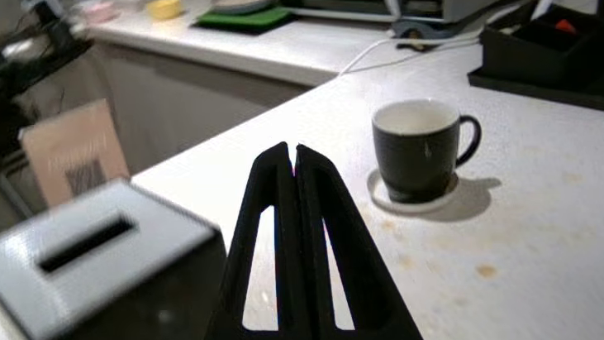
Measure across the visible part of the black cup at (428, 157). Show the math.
True size ≈ 11.3 cm
Edges: (424, 99), (432, 200)
Size in pixels = √((432 − 424)² + (200 − 99)²) = 101 px
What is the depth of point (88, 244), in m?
0.369
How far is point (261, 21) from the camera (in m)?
1.360
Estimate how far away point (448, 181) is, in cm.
58.9
